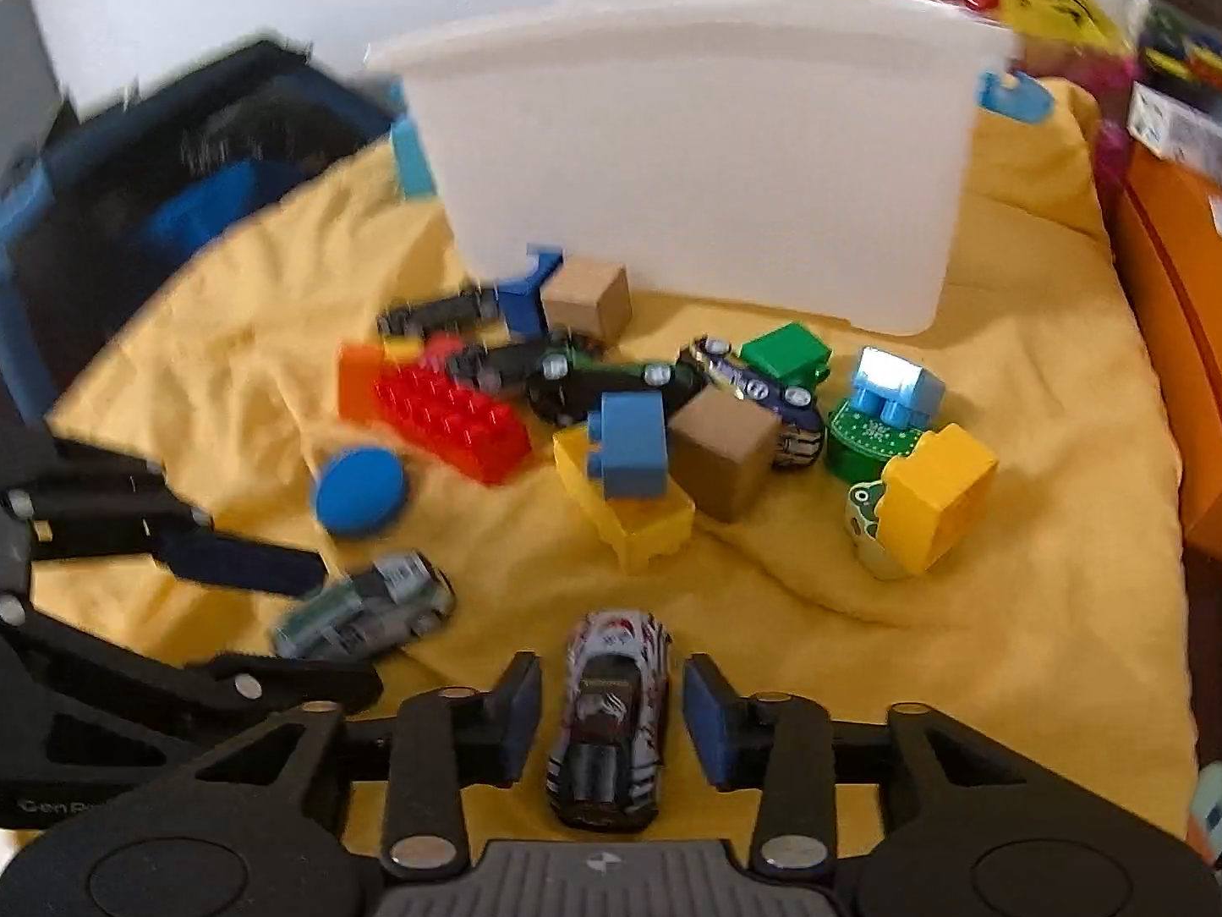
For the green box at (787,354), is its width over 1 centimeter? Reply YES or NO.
YES
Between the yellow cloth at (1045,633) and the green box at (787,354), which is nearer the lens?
The yellow cloth
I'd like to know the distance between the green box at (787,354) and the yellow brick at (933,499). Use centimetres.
8.7 centimeters
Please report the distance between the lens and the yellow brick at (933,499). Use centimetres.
15.0 centimeters
